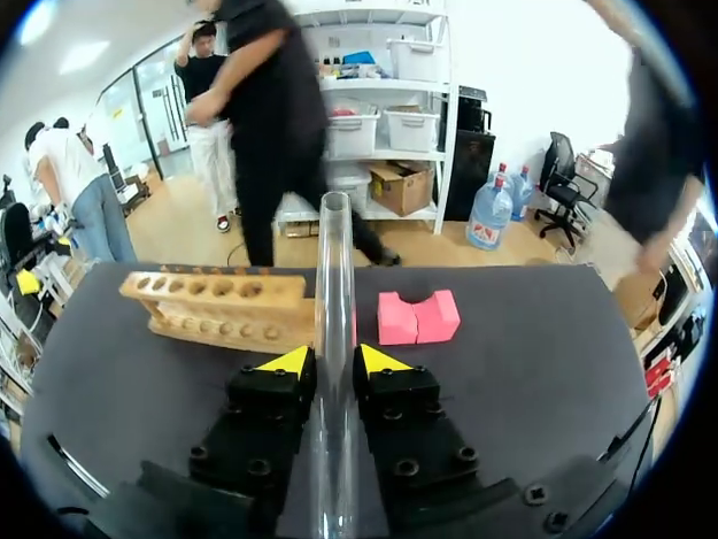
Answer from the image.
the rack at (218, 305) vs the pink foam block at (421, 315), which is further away The pink foam block.
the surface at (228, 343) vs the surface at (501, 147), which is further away The surface at (501, 147).
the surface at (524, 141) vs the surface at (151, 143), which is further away The surface at (151, 143).
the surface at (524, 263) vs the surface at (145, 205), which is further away The surface at (145, 205).
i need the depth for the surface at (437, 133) Approximately 131 cm.
